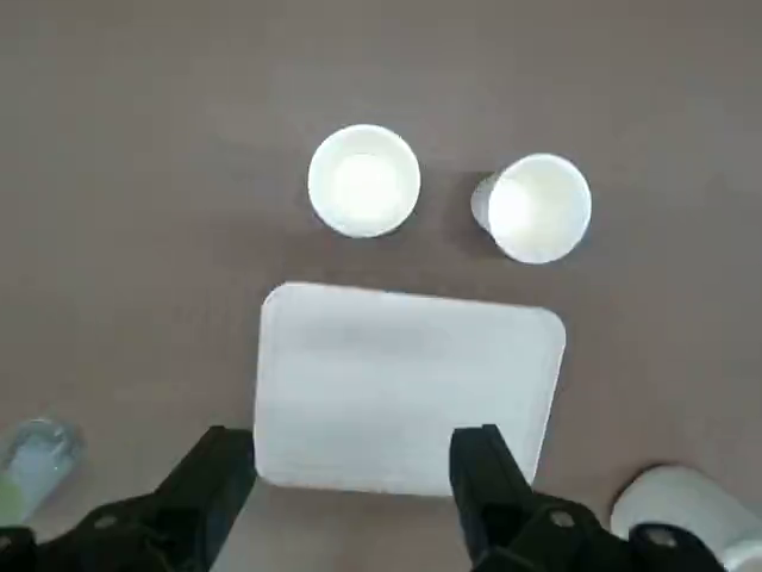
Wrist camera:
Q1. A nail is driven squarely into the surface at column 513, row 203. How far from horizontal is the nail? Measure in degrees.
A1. 87 deg

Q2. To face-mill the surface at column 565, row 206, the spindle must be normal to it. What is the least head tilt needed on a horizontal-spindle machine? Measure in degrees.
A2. 3 deg

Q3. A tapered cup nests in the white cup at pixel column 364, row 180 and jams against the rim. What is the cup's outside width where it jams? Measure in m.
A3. 0.072 m

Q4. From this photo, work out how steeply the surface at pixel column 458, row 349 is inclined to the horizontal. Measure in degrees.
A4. 0 deg

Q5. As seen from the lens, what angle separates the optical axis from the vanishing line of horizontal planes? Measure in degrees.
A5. 78 deg

